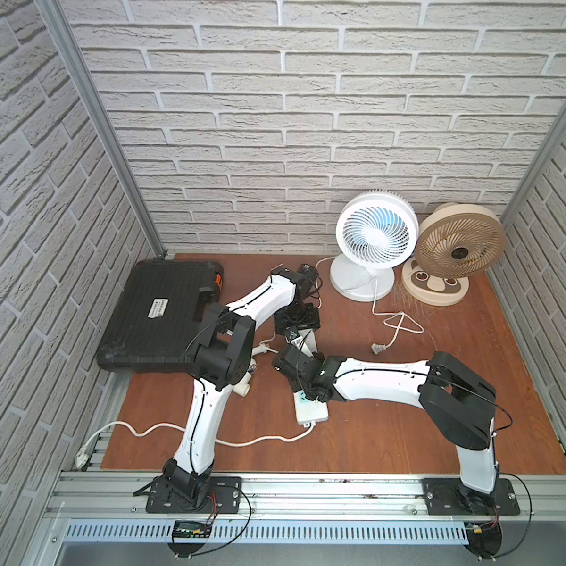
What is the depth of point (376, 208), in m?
0.872
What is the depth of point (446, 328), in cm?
103.8
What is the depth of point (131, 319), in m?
0.956
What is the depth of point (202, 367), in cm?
60.7
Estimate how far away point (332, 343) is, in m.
1.007
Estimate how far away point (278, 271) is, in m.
0.767
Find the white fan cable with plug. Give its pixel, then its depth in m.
(399, 321), 0.926 m
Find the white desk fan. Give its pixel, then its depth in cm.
(376, 231), 90.5 cm
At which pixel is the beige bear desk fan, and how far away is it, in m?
(455, 242), 0.919 m
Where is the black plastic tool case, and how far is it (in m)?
(162, 309), 0.982 m
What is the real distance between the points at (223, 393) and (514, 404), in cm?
74.7
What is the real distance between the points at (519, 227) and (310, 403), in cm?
85.7
